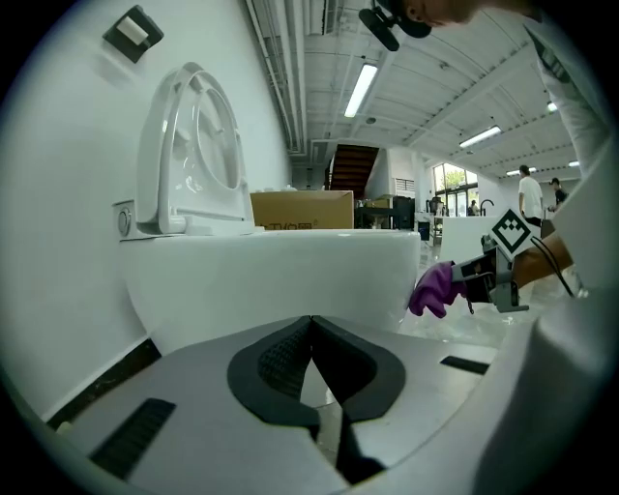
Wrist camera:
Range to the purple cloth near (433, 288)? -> ~211mm
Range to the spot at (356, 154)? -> ~3571mm
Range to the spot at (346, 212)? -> ~830mm
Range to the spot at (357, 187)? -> ~4466mm
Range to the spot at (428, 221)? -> ~2629mm
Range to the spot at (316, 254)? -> ~178mm
